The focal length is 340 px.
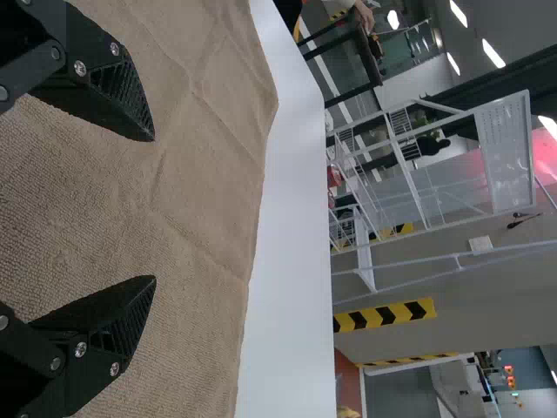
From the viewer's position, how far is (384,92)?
9.420m

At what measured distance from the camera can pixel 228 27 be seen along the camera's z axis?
0.575m

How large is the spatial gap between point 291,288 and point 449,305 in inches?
75.09

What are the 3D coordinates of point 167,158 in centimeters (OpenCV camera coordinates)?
(-11.4, -4.9, 33.9)

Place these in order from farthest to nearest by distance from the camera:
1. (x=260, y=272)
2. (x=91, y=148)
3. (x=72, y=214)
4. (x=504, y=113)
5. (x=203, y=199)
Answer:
(x=504, y=113), (x=260, y=272), (x=203, y=199), (x=91, y=148), (x=72, y=214)

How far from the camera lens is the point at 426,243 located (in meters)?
2.372

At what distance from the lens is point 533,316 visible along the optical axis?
2059 millimetres

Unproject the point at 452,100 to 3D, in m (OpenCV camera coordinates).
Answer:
(1.012, -0.636, 2.032)

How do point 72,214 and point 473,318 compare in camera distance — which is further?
point 473,318

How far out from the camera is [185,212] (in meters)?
0.338

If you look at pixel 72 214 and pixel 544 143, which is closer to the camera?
pixel 72 214

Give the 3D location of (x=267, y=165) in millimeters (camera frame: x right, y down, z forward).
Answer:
(-24, -66, 555)

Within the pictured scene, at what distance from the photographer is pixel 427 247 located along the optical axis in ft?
7.712

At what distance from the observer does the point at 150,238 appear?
0.945 ft

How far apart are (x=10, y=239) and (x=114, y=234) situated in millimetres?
69

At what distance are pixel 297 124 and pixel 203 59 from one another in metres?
0.329

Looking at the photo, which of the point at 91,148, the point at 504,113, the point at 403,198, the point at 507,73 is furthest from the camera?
the point at 403,198

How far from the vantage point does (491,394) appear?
8586mm

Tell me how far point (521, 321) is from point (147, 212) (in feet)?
8.304

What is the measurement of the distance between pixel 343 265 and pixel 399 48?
8.427 m

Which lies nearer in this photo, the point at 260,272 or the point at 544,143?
the point at 260,272

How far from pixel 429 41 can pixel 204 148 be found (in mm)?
9763

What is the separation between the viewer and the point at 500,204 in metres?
1.755
